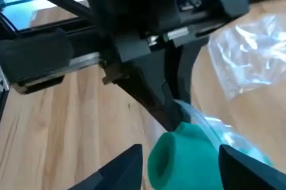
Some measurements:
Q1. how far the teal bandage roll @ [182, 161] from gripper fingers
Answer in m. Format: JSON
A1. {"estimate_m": 0.030}

